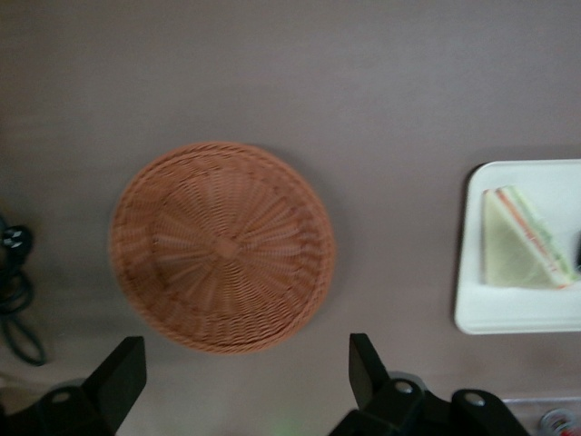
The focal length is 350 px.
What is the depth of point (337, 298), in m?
0.540
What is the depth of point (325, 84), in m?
0.458
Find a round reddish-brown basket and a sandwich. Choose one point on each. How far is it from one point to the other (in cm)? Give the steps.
Round reddish-brown basket: at (222, 242), depth ~ 50.2 cm
Sandwich: at (523, 256), depth ~ 52.2 cm
Offset in the image plane ~ 44.4 cm
Depth offset = 52.2 - 50.2 = 2.0 cm
Distance = sqrt(offset in the image plane**2 + depth offset**2) = sqrt(44.4**2 + 2.0**2) = 44.4 cm
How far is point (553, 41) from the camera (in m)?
0.447
